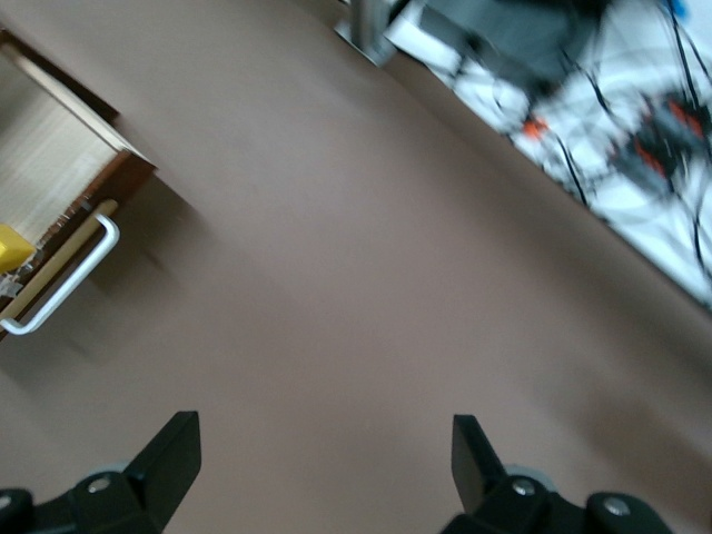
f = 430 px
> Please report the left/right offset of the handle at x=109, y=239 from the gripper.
10.9 inches left
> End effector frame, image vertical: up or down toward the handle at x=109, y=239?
Up
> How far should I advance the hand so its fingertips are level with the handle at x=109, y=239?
13.6 inches
